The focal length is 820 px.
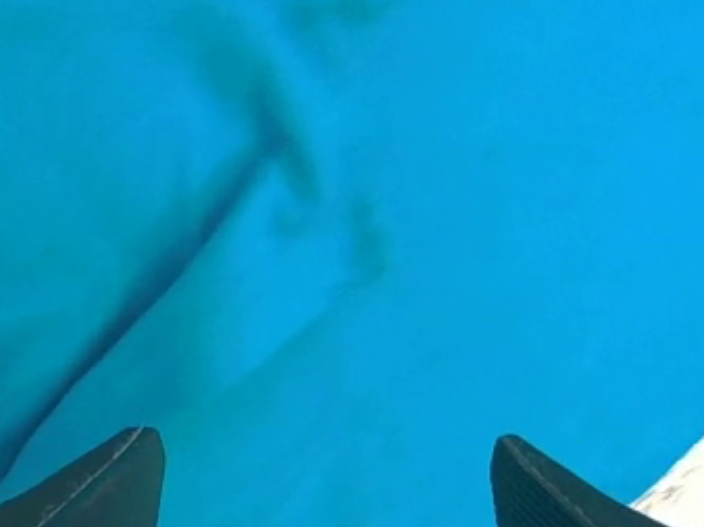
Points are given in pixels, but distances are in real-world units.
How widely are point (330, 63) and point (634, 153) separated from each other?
0.445 feet

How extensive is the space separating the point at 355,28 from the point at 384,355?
0.321 feet

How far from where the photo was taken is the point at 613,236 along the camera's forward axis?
1.023ft

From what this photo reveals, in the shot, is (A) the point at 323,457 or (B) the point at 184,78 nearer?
(B) the point at 184,78

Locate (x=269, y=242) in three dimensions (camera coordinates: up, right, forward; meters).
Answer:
(0.005, -0.023, 0.230)

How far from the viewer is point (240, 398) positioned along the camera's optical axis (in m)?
0.233

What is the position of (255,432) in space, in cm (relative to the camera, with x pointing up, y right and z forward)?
(-5.0, -2.9, 23.7)

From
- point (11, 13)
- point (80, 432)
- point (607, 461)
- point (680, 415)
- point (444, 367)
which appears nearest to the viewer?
point (11, 13)

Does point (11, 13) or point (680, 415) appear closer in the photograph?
point (11, 13)

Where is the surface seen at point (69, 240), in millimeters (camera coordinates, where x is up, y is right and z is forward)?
(5, -69, 199)

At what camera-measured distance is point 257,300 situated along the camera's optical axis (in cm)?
23.1

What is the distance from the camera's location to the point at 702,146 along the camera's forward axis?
33.2cm

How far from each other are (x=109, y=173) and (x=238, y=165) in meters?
0.035

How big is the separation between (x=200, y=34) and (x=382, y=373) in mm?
116

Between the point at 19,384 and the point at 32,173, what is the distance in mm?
51

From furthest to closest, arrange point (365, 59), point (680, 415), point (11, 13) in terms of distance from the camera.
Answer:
1. point (680, 415)
2. point (365, 59)
3. point (11, 13)

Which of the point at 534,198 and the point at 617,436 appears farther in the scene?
the point at 617,436

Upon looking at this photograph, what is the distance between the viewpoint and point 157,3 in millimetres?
201

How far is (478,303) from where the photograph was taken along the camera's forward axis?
0.913ft

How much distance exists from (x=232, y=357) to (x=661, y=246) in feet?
0.616

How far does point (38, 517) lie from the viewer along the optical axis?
96 millimetres

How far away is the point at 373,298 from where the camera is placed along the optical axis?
0.254 meters

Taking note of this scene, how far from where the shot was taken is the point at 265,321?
0.234 m
